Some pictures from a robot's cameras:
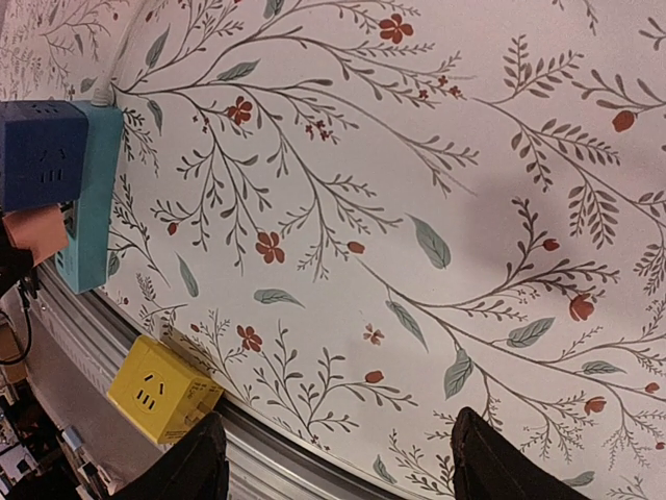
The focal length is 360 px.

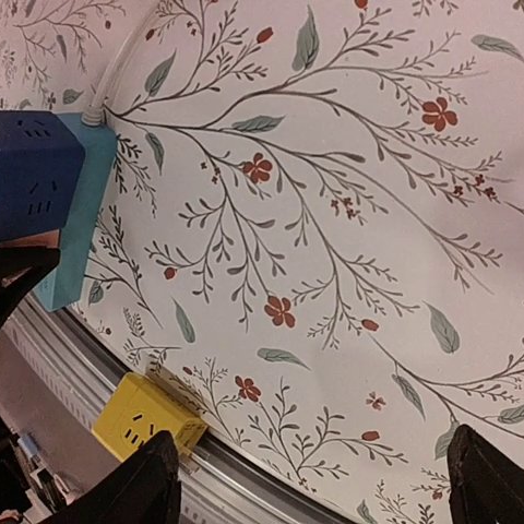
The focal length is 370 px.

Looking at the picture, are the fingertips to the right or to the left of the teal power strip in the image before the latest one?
right
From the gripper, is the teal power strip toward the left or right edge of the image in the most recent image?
left
